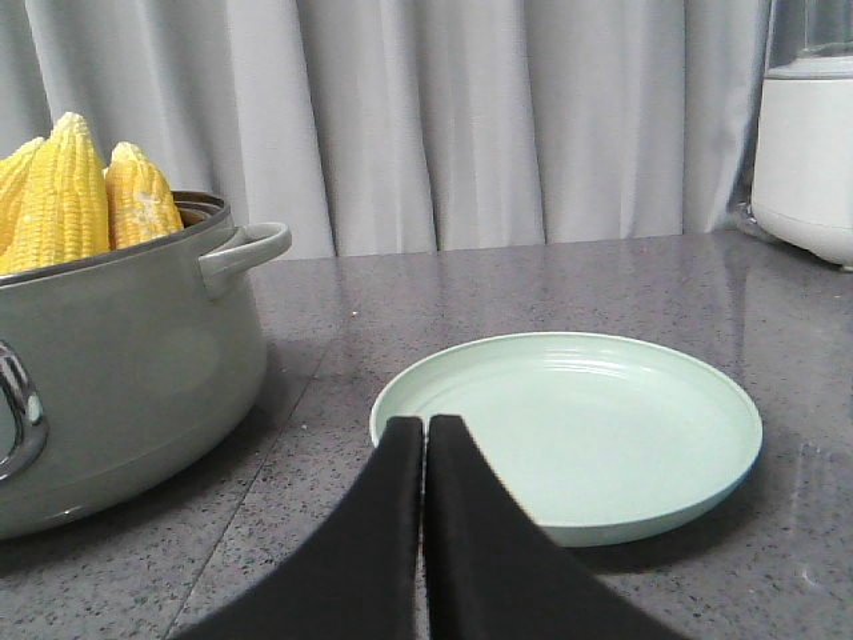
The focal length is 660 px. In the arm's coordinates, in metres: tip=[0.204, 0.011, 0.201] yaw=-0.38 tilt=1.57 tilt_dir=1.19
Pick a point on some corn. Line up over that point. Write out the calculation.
Corn: pixel (79, 194)
Going straight down, the gripper lands: below the picture
Gap right in the picture ≈ -0.199 m
Gap up in the picture ≈ 0.282 m
Picture right, in the arm's axes = (cos(yaw), sin(yaw)) = (cos(-0.38), sin(-0.38)) = (0.929, -0.371)
Picture up, in the arm's axes = (-sin(yaw), cos(yaw)) = (0.371, 0.929)
Move = gap right * picture right + gap up * picture up = -0.199 * (0.929, -0.371) + 0.282 * (0.371, 0.929) = (-0.080, 0.336) m
Target = tip + move = (0.204, 0.011) + (-0.080, 0.336) = (0.124, 0.347) m
Distance to move = sqrt((-0.080)^2 + 0.336^2) = 0.345 m
Lined up to begin with (within 0.02 m)? 0.345 >= 0.02, so no
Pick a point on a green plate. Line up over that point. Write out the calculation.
Green plate: pixel (575, 427)
Going straight down, the gripper lands: below the picture
Gap right in the picture ≈ 0.078 m
Gap up in the picture ≈ 0.219 m
Picture right, in the arm's axes = (cos(yaw), sin(yaw)) = (cos(-0.38), sin(-0.38)) = (0.929, -0.371)
Picture up, in the arm's axes = (-sin(yaw), cos(yaw)) = (0.371, 0.929)
Move = gap right * picture right + gap up * picture up = 0.078 * (0.929, -0.371) + 0.219 * (0.371, 0.929) = (0.154, 0.175) m
Target = tip + move = (0.204, 0.011) + (0.154, 0.175) = (0.358, 0.186) m
Distance to move = sqrt(0.154^2 + 0.175^2) = 0.233 m
Lined up to begin with (within 0.02 m)? 0.233 >= 0.02, so no
